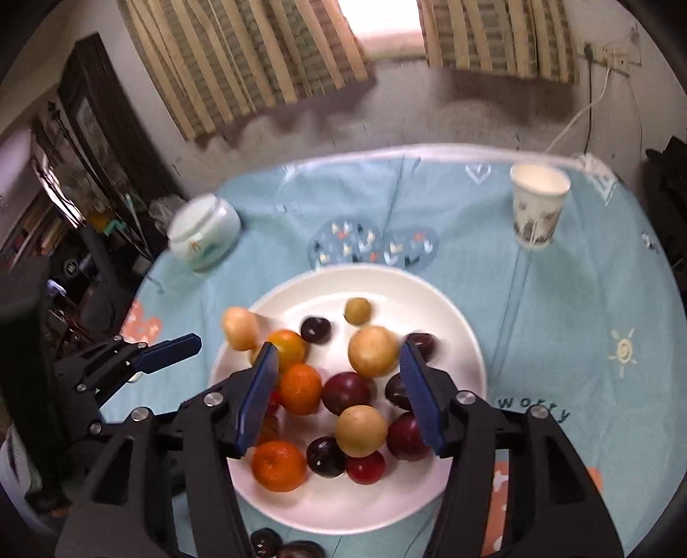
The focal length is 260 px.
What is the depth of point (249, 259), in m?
0.387
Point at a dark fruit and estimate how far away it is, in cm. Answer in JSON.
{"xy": [325, 458], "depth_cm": 16.5}
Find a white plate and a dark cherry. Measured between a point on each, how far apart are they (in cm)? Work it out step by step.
White plate: pixel (330, 506), depth ≈ 15.4 cm
Dark cherry: pixel (316, 330), depth ≈ 25.0 cm
Difference across the image ≈ 13.4 cm
Depth difference = 25.0 − 15.4 = 9.6 cm
Distance = √(difference across the image² + depth difference²) = √(13.4² + 9.6²) = 16.5 cm
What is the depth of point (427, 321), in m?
0.228
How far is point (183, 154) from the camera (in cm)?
112.8
